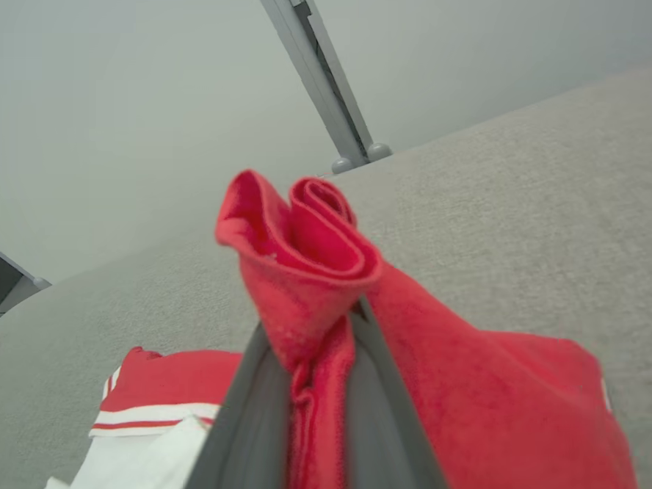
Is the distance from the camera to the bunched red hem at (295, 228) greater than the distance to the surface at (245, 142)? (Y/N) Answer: N.
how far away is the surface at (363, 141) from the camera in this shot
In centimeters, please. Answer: 63.7cm.
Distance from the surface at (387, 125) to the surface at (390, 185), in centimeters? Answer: 34.9cm.
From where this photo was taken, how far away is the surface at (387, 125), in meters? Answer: 0.611m.
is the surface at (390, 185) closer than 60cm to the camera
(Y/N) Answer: Y.
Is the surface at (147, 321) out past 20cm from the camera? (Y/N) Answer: Y.
